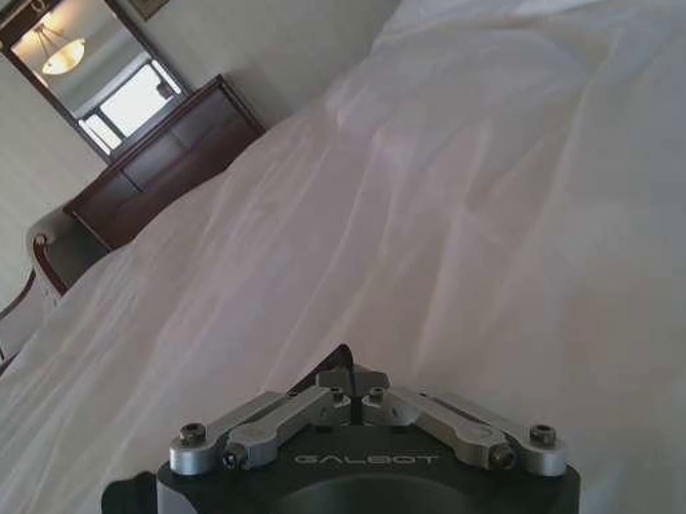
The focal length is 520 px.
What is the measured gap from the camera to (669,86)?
0.872ft

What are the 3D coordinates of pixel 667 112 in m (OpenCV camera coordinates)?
(0.151, -0.067, 0.247)

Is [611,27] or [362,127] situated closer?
[611,27]

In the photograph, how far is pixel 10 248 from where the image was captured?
3327mm

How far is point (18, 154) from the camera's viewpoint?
314.7 cm

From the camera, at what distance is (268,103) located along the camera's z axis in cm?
328.2

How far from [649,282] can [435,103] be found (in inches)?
15.01

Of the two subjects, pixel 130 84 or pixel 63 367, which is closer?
pixel 63 367

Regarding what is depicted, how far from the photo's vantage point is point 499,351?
0.213 meters

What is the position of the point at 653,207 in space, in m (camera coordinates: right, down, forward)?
(0.120, -0.019, 0.206)

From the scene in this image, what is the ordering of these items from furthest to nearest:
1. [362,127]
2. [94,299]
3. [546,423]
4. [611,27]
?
[94,299]
[362,127]
[611,27]
[546,423]

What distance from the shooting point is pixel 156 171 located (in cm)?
284.7

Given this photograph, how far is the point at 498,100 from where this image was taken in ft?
1.392

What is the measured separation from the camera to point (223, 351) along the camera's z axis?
389mm

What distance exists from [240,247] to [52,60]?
309.7cm

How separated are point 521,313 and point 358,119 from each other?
19.82 inches

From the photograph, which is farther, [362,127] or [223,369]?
[362,127]

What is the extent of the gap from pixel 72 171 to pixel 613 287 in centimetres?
357.6

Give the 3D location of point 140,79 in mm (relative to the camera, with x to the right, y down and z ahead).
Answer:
(-1220, -1072, 3101)

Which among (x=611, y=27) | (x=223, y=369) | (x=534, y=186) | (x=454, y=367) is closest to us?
(x=454, y=367)

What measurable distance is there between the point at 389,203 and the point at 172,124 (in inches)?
103.48

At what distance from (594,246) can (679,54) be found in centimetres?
15.4

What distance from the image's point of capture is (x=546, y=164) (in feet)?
0.935
